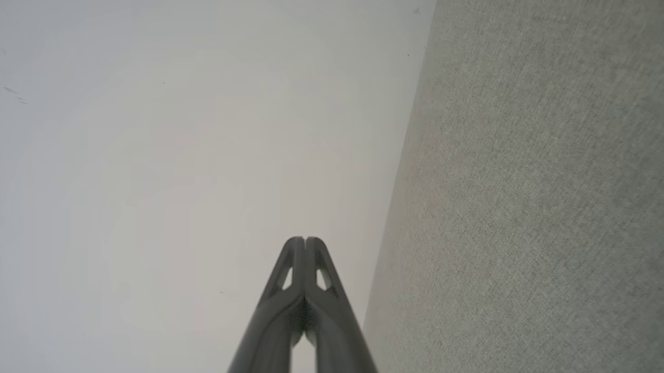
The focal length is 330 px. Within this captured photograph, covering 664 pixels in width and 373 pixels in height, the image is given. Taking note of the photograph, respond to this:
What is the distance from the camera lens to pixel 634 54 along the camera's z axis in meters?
0.132

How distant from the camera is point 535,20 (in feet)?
0.602

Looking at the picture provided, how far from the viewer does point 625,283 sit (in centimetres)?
13.7

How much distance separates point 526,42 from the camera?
19.0 cm

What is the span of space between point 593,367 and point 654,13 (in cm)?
14.5

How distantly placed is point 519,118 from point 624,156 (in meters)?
0.066

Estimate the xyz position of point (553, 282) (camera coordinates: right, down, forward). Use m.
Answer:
(0.110, 0.048, 0.172)

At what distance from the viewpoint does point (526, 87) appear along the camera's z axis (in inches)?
7.55

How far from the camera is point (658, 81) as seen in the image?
0.123m

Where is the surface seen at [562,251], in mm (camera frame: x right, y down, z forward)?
(111, 31, 167)

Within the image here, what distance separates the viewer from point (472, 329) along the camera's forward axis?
244mm

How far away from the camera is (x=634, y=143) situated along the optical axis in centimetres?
13.3

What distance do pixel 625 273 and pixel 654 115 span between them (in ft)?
0.201

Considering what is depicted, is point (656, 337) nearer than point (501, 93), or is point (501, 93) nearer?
point (656, 337)

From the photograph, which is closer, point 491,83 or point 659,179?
point 659,179

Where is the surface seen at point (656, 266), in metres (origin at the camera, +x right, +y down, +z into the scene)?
(0.118, 0.029, 0.125)

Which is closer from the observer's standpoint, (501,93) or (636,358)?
(636,358)

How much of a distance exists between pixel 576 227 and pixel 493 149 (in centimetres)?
7.6

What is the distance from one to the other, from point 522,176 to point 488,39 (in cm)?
9.9

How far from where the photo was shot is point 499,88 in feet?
0.709

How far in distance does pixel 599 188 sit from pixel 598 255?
0.029m
